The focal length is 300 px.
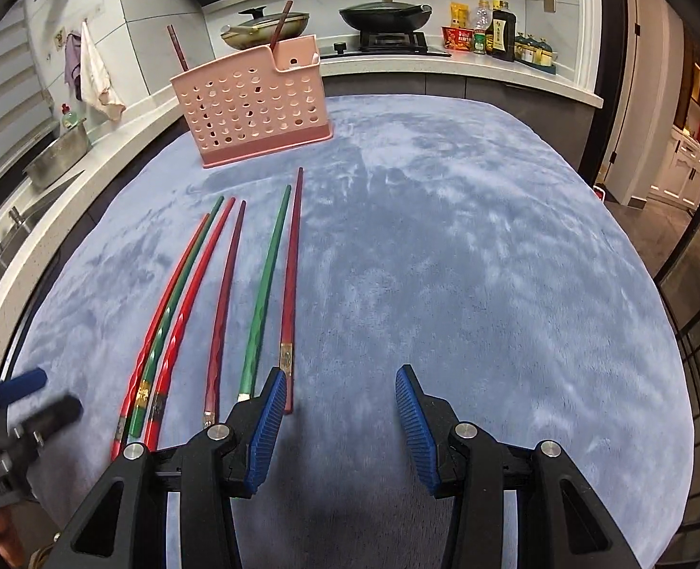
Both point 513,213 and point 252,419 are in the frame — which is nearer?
point 252,419

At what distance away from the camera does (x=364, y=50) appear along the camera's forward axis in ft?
2.399

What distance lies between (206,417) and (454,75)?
0.906 metres

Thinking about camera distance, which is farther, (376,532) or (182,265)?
(182,265)

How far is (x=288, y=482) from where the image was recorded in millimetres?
117

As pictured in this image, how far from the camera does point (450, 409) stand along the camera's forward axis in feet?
0.297

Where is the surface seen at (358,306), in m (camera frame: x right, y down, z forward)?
(0.005, 0.013, 0.179)

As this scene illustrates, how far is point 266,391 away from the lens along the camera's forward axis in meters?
0.101

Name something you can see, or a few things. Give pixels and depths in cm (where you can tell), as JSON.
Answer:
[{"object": "chopsticks", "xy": [262, 295], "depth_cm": 18.9}, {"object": "basket", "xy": [253, 105], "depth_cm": 29.6}, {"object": "steel pot", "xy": [56, 154]}]

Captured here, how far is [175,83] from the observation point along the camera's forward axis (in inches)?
10.01

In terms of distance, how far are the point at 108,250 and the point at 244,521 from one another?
1.061 ft

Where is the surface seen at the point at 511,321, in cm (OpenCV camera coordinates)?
(9.6, 2.1, 15.6)

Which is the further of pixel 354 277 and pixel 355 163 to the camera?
pixel 355 163

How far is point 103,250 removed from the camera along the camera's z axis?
0.871ft

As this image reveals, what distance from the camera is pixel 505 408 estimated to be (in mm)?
126

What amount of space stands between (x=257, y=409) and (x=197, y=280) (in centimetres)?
15.3

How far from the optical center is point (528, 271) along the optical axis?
0.177m

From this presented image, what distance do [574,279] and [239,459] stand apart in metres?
0.223
